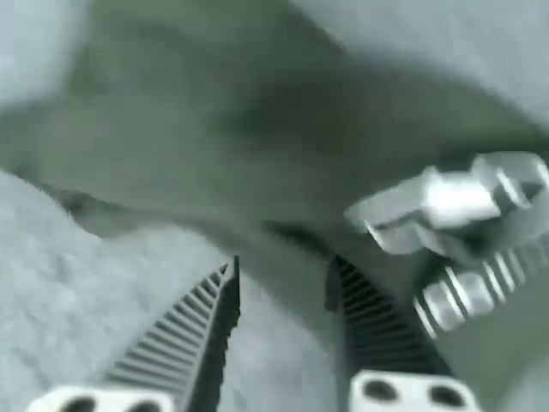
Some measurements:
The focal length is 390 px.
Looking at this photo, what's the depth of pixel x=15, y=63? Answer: About 20.7 centimetres
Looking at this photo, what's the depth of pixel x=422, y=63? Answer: About 20.2 centimetres
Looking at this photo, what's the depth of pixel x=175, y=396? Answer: About 7.5 centimetres
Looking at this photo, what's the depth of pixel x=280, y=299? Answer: About 21.6 centimetres
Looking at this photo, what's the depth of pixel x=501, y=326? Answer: About 21.6 centimetres
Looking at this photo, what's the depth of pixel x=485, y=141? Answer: About 20.5 centimetres
